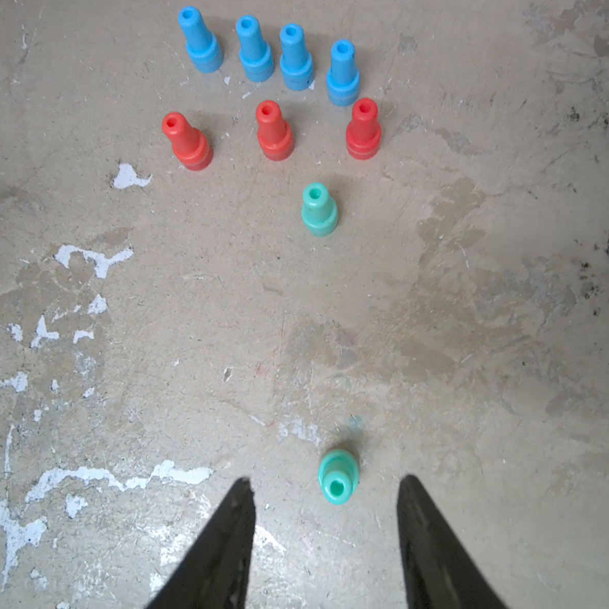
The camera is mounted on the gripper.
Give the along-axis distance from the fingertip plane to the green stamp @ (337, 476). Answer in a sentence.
Along the tool axis, the green stamp @ (337, 476) sits beyond the tool tip by 2.8in.
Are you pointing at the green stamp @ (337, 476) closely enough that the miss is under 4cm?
No
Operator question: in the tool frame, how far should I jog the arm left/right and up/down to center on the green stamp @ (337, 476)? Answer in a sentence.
To center the green stamp @ (337, 476) on the tool axis, the gripper moves 0.2in to the right and 3.2in down.
